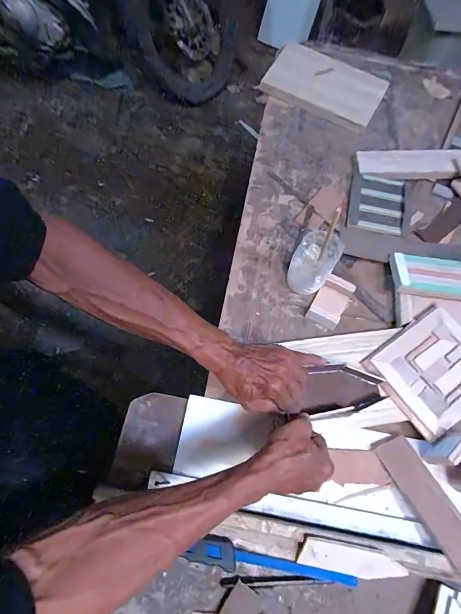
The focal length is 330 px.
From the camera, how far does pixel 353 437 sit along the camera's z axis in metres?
0.457

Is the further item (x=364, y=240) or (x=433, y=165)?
(x=433, y=165)

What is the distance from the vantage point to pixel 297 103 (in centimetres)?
74.3

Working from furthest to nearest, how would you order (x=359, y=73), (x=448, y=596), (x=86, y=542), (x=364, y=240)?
(x=359, y=73) → (x=364, y=240) → (x=448, y=596) → (x=86, y=542)

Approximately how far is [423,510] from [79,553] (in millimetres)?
428

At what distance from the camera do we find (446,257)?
0.586m

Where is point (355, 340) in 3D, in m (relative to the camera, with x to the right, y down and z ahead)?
(0.197, 0.059, 0.519)

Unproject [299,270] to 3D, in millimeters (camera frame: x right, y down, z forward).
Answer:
(107, -49, 525)

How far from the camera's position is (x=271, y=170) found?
0.685 metres

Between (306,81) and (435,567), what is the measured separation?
86.3cm

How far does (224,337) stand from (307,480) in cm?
19.2

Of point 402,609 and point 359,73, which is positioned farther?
point 359,73

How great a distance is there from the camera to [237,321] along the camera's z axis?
21.46 inches

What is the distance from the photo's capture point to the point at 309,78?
2.459ft

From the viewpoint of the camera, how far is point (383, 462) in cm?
44.5

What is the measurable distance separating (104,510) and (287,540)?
260mm

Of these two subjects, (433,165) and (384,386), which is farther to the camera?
(433,165)

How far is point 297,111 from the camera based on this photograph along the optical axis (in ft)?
2.423

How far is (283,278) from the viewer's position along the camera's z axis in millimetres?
574

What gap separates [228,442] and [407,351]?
0.305m

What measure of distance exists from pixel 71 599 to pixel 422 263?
634mm

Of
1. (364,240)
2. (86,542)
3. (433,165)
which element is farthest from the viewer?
(433,165)

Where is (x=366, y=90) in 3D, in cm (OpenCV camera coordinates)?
(27.0, -41.4, 73.1)
